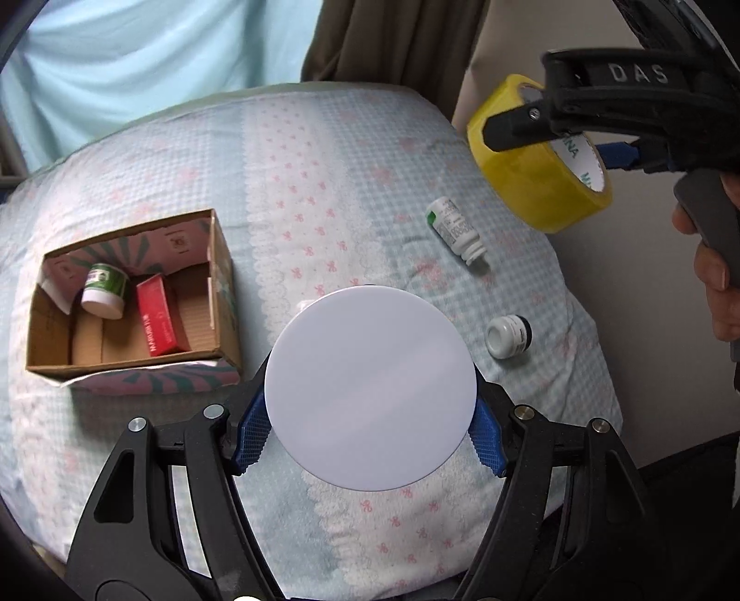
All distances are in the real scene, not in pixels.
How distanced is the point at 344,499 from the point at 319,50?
965 mm

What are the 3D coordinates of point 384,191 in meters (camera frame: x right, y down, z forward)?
(0.025, -0.155, 0.463)

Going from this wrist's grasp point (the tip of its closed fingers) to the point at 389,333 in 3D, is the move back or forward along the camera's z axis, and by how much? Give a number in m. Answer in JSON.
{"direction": "back", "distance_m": 0.044}

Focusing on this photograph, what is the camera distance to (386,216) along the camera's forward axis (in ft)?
1.433

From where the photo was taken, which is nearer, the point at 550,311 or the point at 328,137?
the point at 550,311

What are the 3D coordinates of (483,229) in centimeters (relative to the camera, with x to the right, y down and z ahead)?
(19.6, -9.2, 45.7)

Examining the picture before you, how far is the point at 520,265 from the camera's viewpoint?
1.434 ft

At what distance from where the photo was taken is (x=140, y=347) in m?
0.275

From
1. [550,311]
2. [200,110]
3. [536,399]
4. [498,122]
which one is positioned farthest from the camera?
[200,110]

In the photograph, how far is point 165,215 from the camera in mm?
372

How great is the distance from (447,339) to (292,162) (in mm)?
471

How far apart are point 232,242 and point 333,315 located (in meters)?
0.350

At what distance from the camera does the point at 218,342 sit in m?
0.220

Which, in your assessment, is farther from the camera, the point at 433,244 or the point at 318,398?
the point at 433,244

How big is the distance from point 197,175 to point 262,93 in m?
0.324

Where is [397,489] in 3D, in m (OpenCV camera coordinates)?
(0.030, 0.229, 0.254)

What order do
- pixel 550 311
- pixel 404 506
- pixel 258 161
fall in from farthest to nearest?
pixel 258 161
pixel 550 311
pixel 404 506

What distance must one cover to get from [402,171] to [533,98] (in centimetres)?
37.1

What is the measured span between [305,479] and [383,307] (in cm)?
26.9

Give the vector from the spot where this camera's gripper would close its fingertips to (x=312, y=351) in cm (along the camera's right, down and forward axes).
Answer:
(-1.7, -1.4, -4.8)

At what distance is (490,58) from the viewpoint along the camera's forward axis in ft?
1.927

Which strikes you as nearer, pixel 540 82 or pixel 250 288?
pixel 250 288

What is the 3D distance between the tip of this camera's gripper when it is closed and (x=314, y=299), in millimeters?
240

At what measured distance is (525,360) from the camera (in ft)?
1.150

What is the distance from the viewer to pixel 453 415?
3.12 inches

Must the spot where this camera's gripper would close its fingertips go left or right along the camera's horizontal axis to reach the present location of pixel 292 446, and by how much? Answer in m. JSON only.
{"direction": "left", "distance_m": 0.022}

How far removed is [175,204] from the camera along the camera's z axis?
1.260ft
